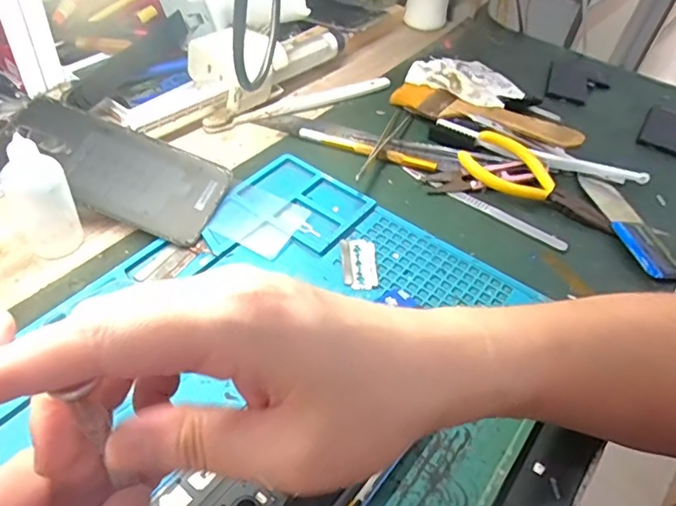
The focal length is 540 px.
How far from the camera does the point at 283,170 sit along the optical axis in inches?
16.32

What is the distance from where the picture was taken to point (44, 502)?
0.172m

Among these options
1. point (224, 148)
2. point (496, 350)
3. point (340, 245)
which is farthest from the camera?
point (224, 148)

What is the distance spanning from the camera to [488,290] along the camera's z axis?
0.355 meters

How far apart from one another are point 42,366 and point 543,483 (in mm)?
242

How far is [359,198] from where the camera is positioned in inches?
15.82

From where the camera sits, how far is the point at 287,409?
6.13 inches

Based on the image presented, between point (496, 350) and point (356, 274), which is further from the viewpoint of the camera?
point (356, 274)

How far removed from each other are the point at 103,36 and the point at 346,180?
28.5 centimetres

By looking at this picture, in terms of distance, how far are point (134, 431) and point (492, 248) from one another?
28.7cm

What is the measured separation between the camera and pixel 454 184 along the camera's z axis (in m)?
0.422

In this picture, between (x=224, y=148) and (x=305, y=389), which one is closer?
(x=305, y=389)

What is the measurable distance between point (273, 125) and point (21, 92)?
0.213 metres

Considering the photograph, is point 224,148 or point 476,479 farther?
point 224,148

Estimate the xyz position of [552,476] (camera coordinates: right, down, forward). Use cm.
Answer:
(10.6, 11.2, 27.6)

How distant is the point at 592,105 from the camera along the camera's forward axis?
0.533 m

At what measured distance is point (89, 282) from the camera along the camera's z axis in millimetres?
328

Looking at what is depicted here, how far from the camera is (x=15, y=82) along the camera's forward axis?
443mm

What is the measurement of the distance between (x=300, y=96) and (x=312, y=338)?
1.273ft

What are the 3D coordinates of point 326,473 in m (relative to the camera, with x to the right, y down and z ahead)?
(-0.003, 0.066, 0.160)

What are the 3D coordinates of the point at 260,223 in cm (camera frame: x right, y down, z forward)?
(-5.4, -2.1, 37.2)

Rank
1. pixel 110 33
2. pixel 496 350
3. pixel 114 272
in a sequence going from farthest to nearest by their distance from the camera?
pixel 110 33 > pixel 114 272 > pixel 496 350
